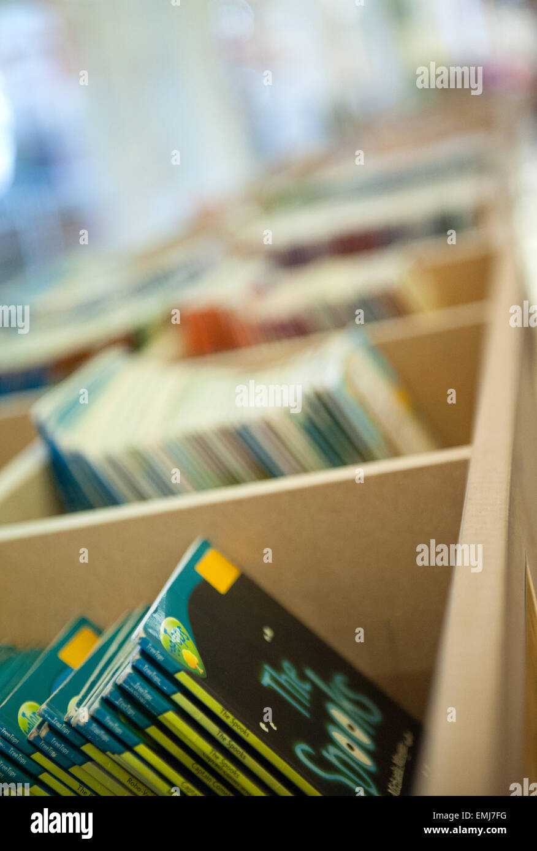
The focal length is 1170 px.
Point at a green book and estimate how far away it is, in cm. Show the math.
Position in the image: (276, 682)
Edges: (163, 591), (406, 790)
Size in pixels = sqrt((406 - 163)^2 + (790 - 591)^2) = 314 px
Physical size: about 17.0 cm
Distance from the camera = focal length * physical size / size in pixels = 1170 * 17.0 / 314 = 63.3 cm
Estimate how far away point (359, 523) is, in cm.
69.7
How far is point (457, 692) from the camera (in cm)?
49.1
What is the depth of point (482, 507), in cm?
58.5
